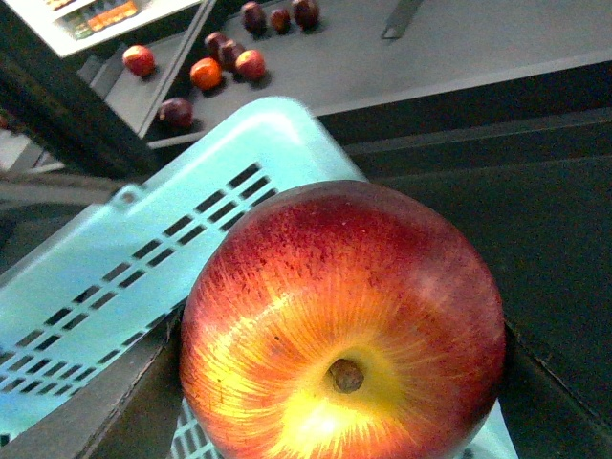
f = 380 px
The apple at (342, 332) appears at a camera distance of 3 inches.
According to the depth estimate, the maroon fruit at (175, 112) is 39 inches from the camera.
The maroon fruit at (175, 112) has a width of 4 inches.
